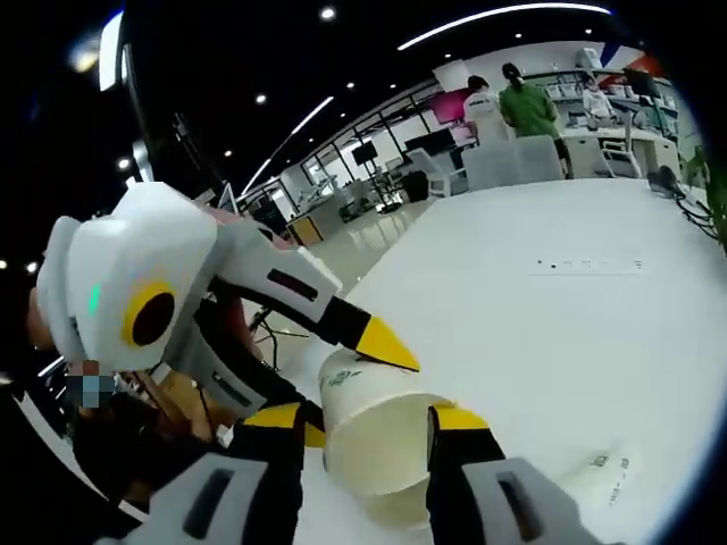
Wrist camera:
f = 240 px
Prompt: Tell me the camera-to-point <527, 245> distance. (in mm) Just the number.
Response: 438

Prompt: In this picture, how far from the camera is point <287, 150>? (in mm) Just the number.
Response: 4925

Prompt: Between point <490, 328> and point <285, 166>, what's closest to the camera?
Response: point <490, 328>

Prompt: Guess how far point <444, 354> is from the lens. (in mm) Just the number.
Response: 341

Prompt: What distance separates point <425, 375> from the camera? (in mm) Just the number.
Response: 328

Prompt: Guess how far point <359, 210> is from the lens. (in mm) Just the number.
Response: 5099

